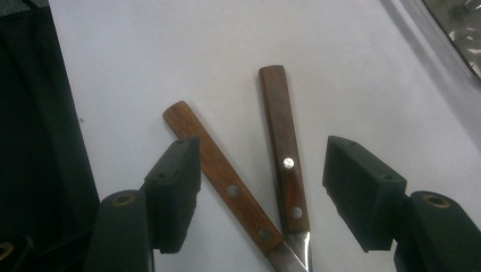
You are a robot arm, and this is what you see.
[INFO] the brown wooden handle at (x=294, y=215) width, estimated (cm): 1.4
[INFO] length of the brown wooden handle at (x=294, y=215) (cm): 9.6
